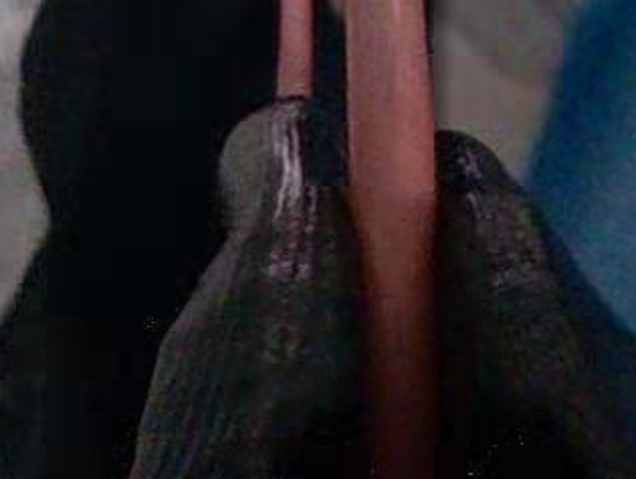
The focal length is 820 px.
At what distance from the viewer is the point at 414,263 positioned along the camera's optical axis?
0.072 metres

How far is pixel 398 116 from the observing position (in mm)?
76

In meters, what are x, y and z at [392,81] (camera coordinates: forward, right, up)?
(0.076, 0.007, 0.015)

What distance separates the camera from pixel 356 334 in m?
0.064

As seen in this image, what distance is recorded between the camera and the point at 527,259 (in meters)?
0.066

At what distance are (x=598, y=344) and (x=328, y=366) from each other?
2.0 centimetres

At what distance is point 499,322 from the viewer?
0.063 meters

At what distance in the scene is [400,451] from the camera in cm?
6.8

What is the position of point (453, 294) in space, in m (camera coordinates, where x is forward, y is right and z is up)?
(0.068, 0.011, -0.004)

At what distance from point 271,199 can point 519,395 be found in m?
0.025

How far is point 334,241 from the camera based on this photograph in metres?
0.068

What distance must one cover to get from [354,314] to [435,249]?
1.3cm

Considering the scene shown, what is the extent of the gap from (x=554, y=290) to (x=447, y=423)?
0.044 feet

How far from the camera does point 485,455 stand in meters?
0.061

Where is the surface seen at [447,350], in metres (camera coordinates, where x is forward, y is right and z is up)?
(0.067, 0.010, -0.009)

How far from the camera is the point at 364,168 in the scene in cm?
7.5

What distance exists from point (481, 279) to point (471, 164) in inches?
0.69
